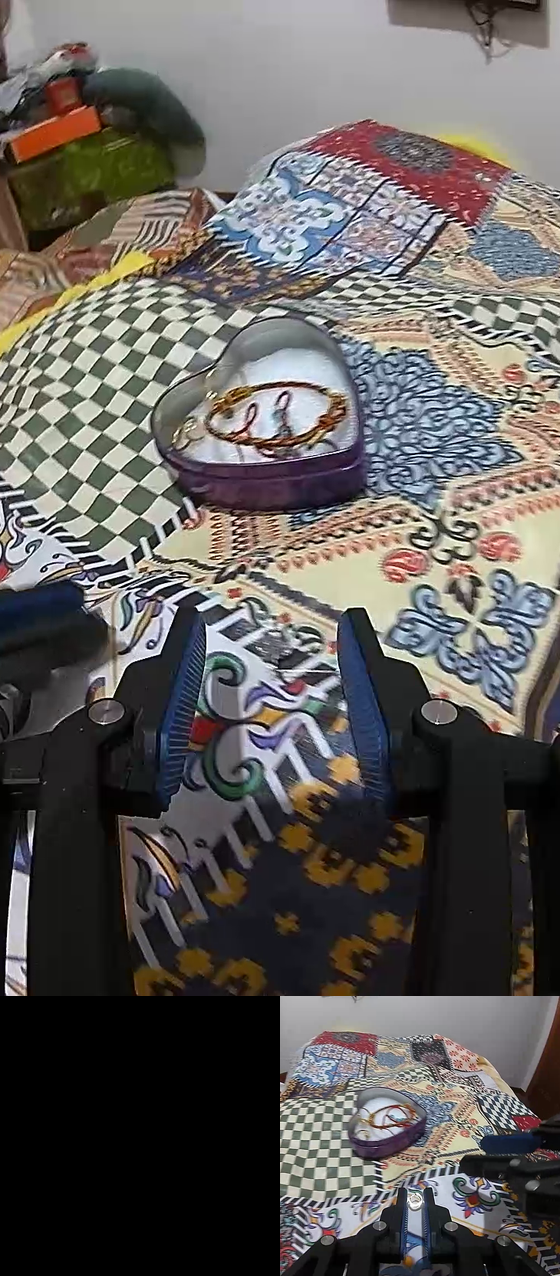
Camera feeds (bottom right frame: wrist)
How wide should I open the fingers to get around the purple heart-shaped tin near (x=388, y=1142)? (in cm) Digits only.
8.9
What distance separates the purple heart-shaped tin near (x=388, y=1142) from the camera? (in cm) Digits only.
18.8
